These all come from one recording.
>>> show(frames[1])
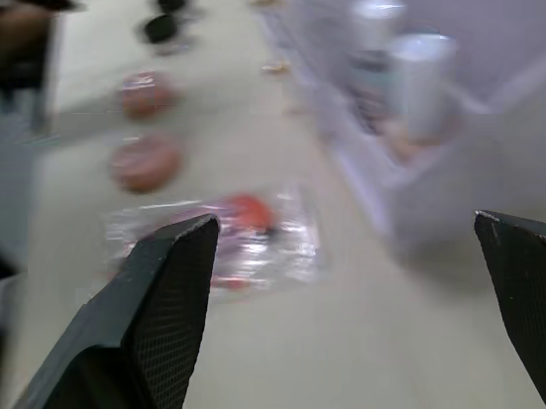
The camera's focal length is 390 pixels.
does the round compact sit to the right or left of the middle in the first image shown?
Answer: left
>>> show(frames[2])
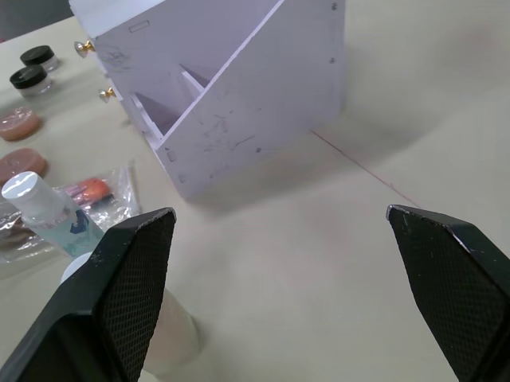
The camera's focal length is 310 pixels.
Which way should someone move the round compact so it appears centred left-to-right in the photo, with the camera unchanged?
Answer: right
